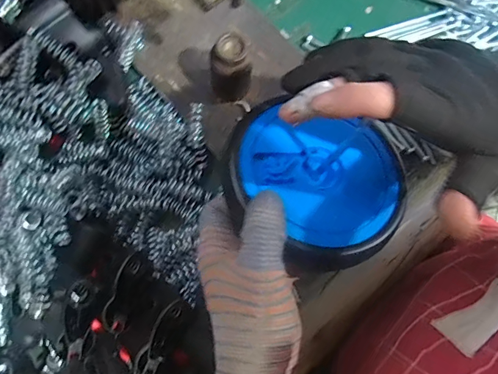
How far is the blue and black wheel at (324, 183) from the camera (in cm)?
29.5
